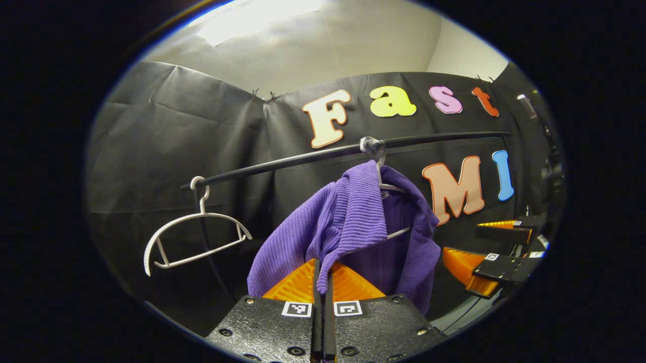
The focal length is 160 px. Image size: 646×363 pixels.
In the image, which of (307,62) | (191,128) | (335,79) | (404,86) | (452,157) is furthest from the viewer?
(307,62)

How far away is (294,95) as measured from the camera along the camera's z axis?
86.9 cm

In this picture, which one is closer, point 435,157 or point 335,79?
point 435,157

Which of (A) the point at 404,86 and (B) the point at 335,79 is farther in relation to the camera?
(B) the point at 335,79

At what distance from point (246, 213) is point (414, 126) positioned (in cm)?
84.3

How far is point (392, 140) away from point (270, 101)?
39.19 inches

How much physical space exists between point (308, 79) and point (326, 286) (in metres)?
2.155

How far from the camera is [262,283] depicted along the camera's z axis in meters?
0.114

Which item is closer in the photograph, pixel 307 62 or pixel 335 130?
pixel 335 130

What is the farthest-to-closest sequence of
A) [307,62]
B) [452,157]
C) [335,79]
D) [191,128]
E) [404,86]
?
[307,62], [335,79], [404,86], [452,157], [191,128]

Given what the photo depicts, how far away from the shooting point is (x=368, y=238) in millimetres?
122

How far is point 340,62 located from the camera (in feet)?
4.307

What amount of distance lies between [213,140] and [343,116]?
600 mm

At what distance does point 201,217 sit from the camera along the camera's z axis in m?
0.274

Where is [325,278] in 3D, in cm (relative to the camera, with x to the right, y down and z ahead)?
(0.3, 7.6, 9.6)

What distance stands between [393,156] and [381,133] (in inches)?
5.29

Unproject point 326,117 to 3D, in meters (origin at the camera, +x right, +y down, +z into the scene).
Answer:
(0.023, -0.379, 0.750)

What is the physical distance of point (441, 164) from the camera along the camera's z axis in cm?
53.7

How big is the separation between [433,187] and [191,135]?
37.71 inches

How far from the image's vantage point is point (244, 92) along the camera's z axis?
0.720 m

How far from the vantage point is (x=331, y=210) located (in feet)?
0.505

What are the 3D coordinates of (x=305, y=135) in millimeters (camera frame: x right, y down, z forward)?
(-88, -278, 792)

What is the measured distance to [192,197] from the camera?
1.246 feet
